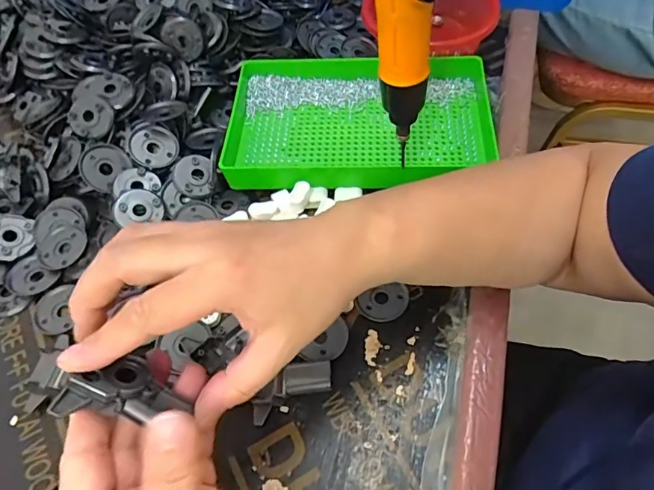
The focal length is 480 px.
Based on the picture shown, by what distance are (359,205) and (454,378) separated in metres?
0.155

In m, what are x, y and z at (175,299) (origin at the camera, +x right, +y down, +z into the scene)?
(-0.069, 0.025, 0.227)

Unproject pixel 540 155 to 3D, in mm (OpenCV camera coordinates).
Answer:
(165, -69, 365)

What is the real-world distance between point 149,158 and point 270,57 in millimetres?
168

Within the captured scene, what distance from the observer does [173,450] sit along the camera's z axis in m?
0.214

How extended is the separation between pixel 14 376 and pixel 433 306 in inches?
12.95

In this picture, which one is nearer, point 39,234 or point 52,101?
point 39,234

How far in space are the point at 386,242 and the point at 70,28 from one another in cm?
45.8

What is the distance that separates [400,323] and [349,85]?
0.862 ft

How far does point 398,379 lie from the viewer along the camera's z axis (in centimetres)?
35.9

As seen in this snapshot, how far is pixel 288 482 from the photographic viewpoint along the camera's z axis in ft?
1.080

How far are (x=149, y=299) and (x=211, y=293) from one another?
0.028 metres

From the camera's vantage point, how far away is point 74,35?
52.7cm

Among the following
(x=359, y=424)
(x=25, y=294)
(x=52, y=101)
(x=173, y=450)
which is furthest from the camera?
(x=52, y=101)

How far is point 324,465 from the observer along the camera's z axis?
1.085ft

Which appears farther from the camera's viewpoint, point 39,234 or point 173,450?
point 39,234

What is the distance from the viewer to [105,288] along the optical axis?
0.235m

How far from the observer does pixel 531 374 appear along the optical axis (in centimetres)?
47.5

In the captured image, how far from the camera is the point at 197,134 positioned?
492 mm

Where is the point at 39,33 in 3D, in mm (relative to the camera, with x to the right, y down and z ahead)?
(-292, -215, 511)

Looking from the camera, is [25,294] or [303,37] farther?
[303,37]

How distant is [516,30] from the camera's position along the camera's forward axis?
53.9 centimetres

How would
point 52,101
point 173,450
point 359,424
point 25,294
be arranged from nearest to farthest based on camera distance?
point 173,450 → point 359,424 → point 25,294 → point 52,101
